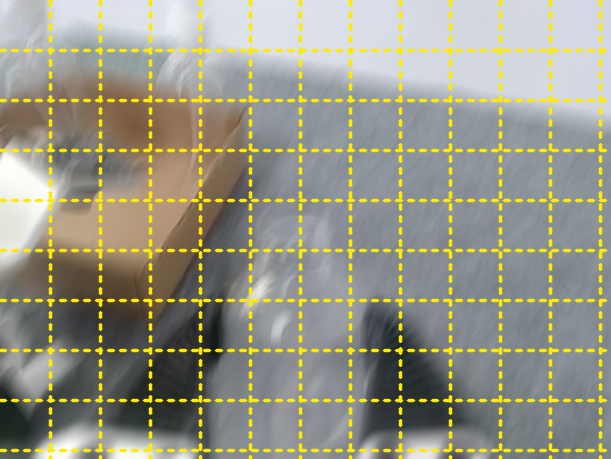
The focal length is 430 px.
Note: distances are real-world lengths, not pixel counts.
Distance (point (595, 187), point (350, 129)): 264 mm
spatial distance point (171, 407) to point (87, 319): 247 mm
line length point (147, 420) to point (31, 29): 298 mm
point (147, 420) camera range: 85 mm
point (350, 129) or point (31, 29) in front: point (31, 29)
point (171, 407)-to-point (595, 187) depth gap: 365 mm
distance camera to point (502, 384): 304 mm
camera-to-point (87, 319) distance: 299 mm
